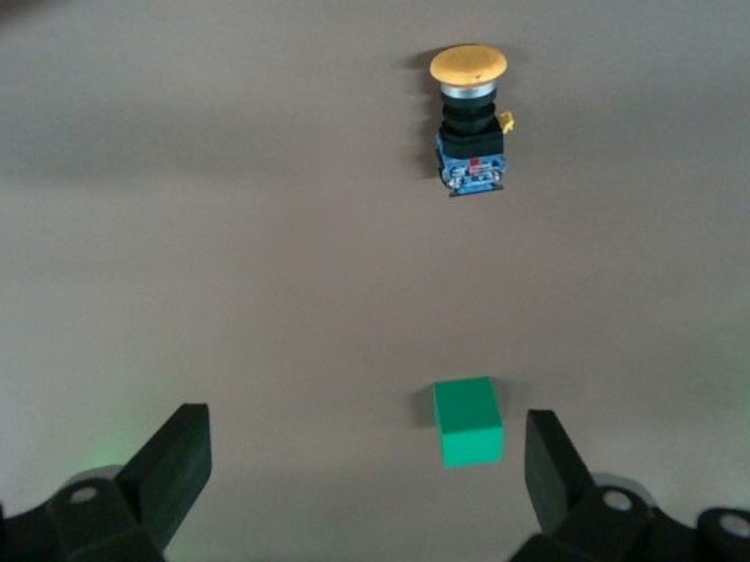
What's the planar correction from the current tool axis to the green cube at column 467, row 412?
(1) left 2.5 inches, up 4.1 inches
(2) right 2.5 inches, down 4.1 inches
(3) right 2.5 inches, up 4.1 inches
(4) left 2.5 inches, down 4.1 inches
(2) right 2.5 inches, down 4.1 inches
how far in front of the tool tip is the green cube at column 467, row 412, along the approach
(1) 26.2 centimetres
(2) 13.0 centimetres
(1) 26.2 centimetres
